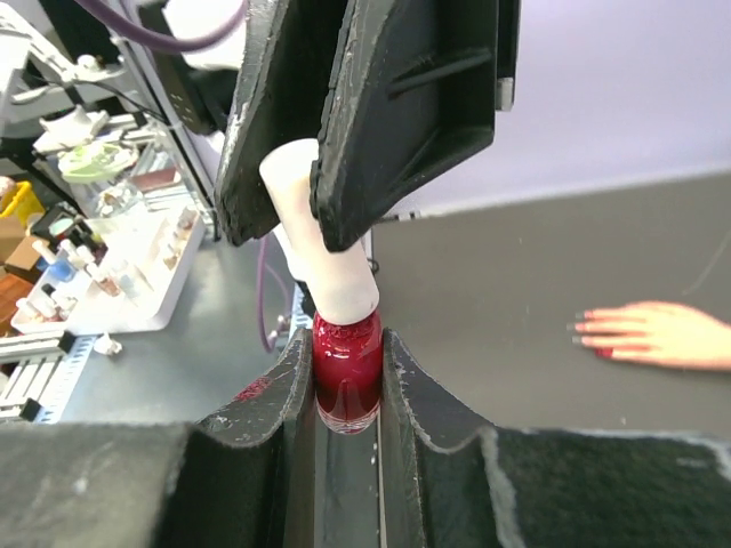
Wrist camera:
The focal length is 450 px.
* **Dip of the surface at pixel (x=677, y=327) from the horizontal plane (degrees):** 8
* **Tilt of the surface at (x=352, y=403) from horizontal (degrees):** 78
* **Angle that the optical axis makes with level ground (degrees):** 46
